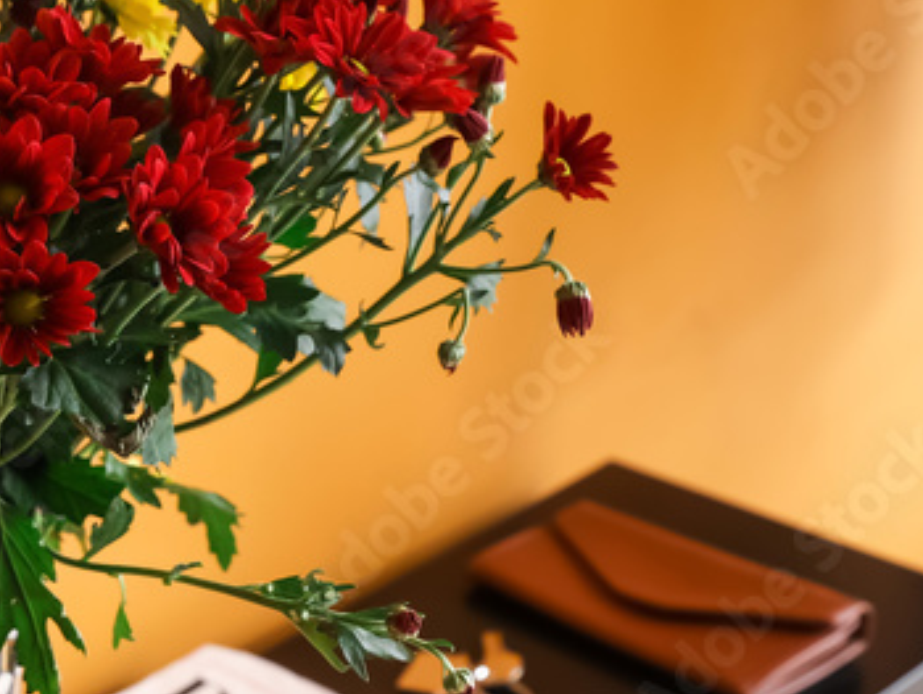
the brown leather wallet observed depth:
5.9 feet
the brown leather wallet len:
0.6 feet
